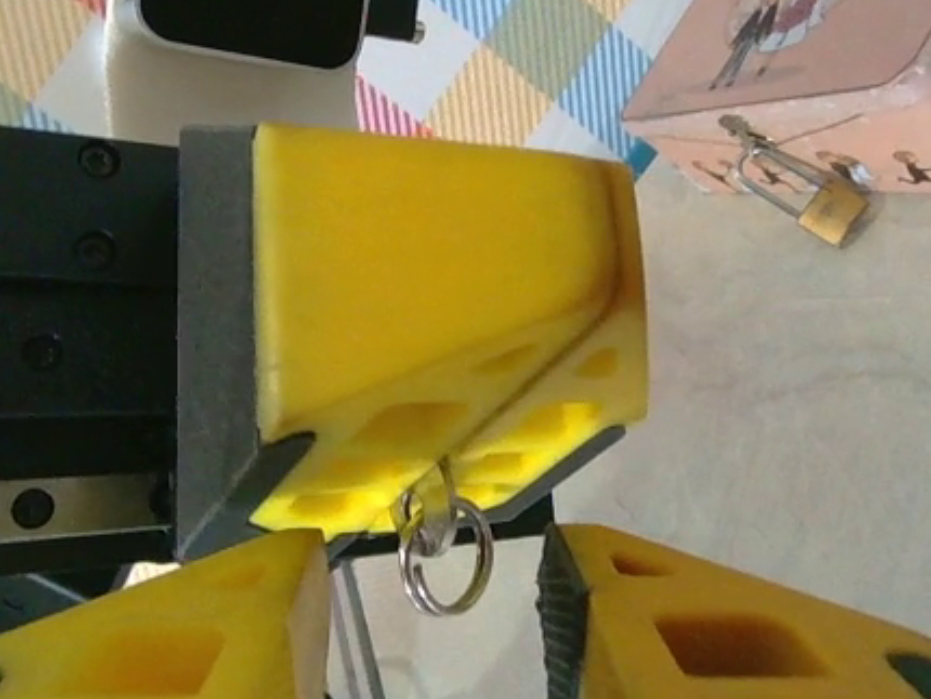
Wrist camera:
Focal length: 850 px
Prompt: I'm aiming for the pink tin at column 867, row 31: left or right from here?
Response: right

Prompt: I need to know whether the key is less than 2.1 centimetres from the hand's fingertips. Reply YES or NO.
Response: YES

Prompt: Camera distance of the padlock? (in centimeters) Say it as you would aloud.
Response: forty-seven centimetres

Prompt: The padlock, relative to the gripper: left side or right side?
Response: right

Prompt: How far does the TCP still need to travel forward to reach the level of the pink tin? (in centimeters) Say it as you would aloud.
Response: thirty-five centimetres

